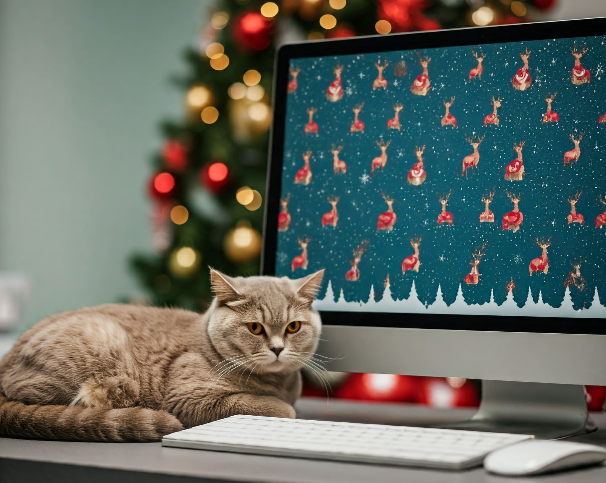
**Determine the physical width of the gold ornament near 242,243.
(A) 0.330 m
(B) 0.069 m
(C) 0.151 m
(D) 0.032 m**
(B)

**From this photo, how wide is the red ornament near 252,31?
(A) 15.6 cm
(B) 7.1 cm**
(B)

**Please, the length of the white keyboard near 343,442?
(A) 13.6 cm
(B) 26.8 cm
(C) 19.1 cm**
(B)

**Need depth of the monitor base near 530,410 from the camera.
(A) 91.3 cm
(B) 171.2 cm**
(A)

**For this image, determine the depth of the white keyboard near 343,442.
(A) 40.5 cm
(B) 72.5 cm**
(B)

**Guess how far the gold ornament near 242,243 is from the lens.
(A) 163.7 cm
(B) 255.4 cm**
(A)

